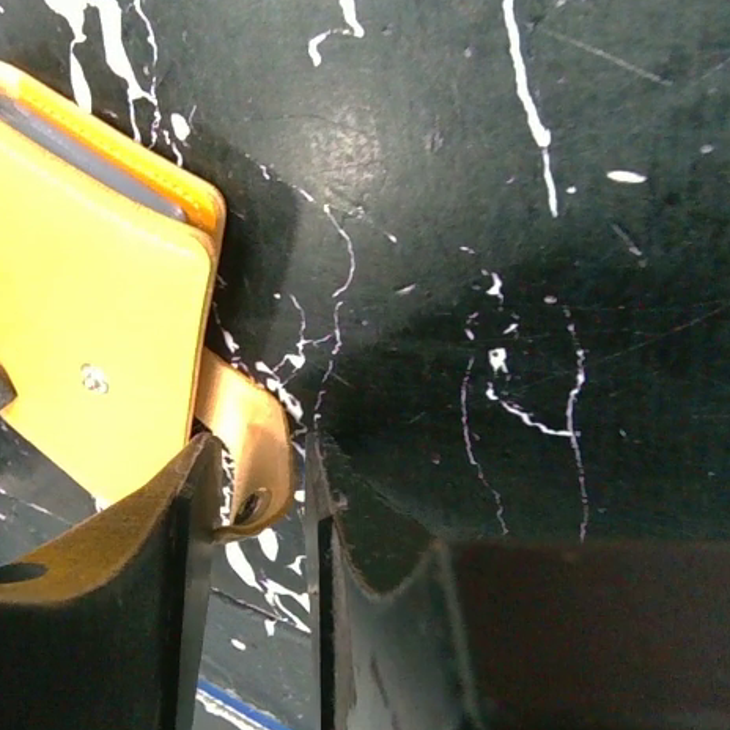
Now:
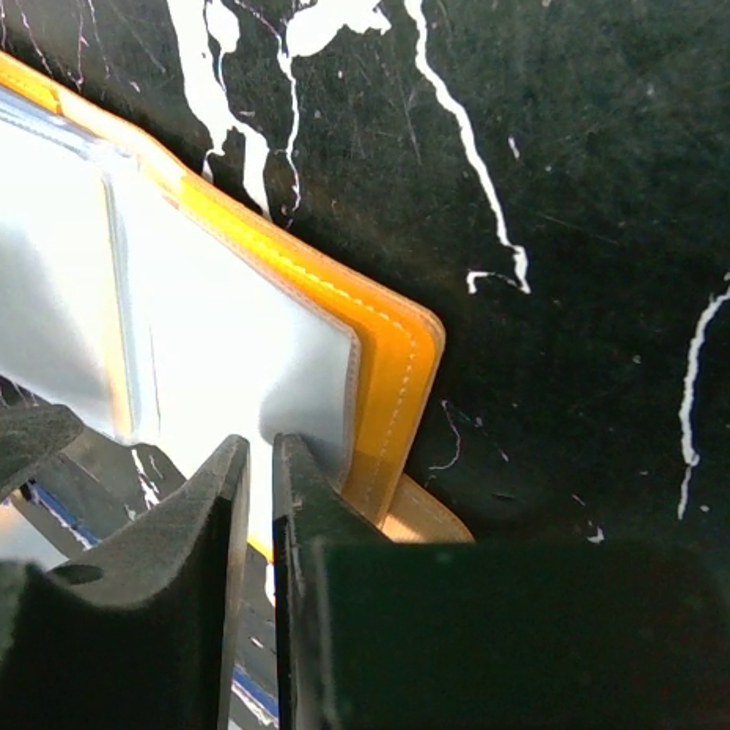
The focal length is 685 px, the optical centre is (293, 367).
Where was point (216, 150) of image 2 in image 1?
[78, 37]
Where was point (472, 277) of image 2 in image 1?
[314, 46]
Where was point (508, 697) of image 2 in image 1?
on the gripper
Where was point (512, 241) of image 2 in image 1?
out of view
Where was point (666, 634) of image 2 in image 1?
on the gripper
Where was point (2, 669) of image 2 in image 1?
on the gripper
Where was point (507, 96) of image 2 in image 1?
out of view
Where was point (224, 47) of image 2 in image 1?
out of view
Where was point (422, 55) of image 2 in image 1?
out of view
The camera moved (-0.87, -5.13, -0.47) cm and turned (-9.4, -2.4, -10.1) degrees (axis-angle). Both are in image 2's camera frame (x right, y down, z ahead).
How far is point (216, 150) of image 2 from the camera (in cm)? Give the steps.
In image 1: (78, 37)
Lens distortion: small
Corrected for the turn = (78, 37) rotated by (9.4, 2.4, 10.1) degrees = (165, -144)
Disparity in y = -144 − 150 = -294 px
Pixels from centre = -144 − 367 = -511 px
Depth = (focal length × move down − pixels from centre × move ahead) ÷ disparity = (685 × (-5.13) − (-511) × (-0.47)) ÷ (-294) = (-3514.05 − 240.17) ÷ (-294) = -3754.22 ÷ (-294) = 12.8 cm
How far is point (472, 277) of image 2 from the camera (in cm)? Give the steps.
In image 1: (314, 46)
Lens distortion: small
Corrected for the turn = (314, 46) rotated by (9.4, 2.4, 10.1) degrees = (419, -92)
Disparity in y = -92 − 277 = -369 px
Pixels from centre = -92 − 367 = -459 px
Depth = (focal length × move down − pixels from centre × move ahead) ÷ disparity = (685 × (-5.13) − (-459) × (-0.47)) ÷ (-369) = (-3514.05 − 215.73) ÷ (-369) = -3729.78 ÷ (-369) = 10.1 cm
